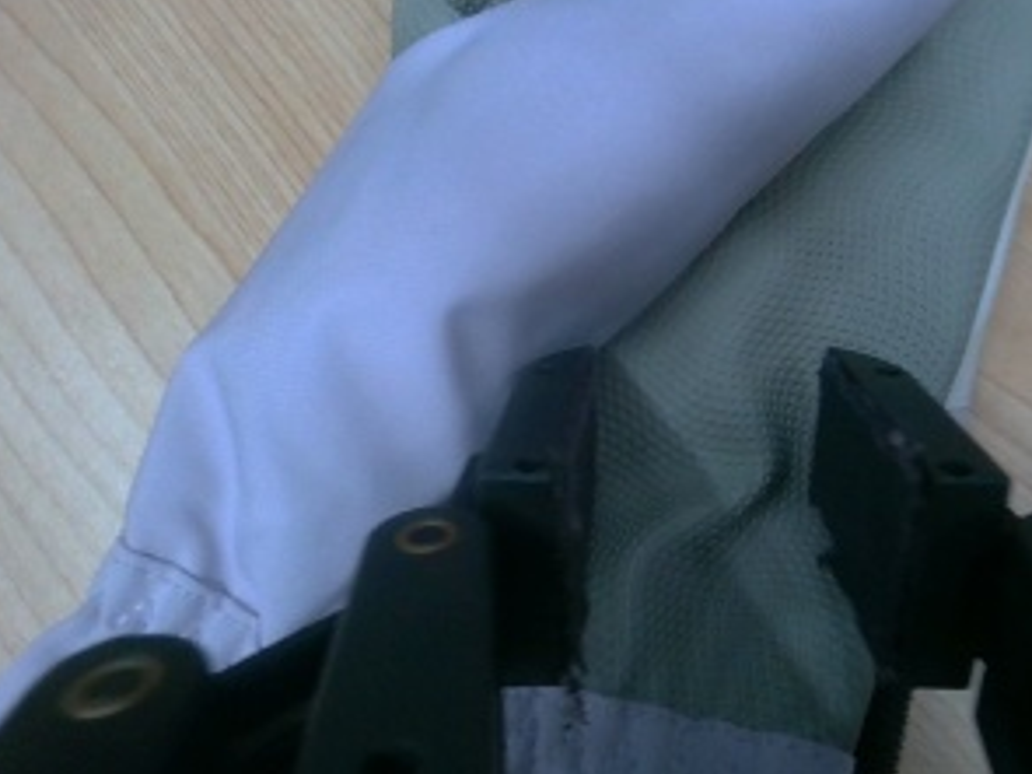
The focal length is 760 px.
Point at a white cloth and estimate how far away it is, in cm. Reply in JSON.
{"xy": [575, 131], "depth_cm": 7.6}
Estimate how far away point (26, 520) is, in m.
0.119
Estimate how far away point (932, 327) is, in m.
0.107
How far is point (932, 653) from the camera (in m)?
0.075
